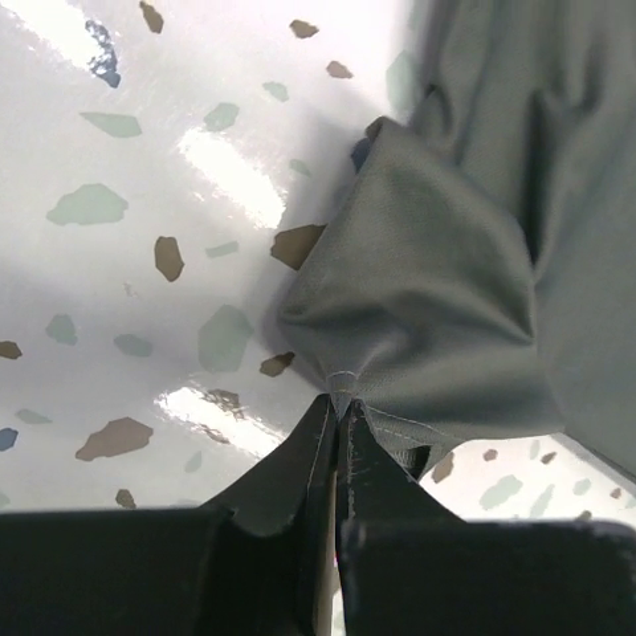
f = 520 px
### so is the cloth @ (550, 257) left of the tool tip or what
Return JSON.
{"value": false}

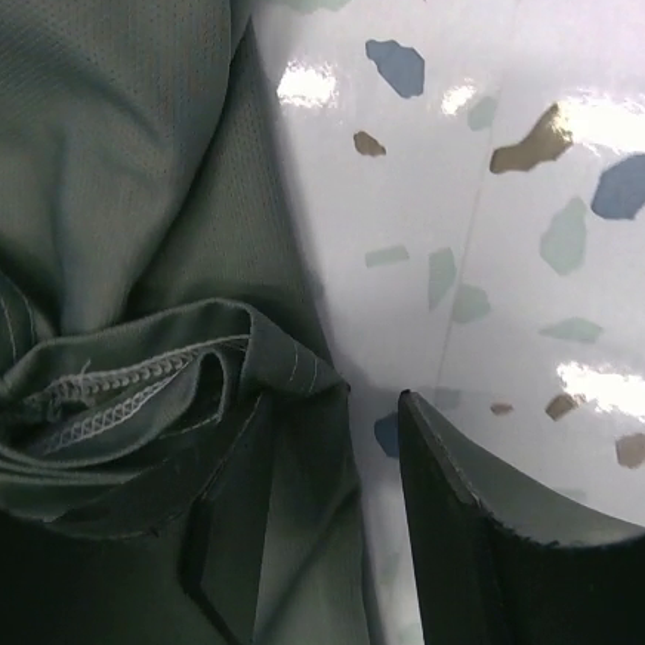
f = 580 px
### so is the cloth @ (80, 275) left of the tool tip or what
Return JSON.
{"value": true}

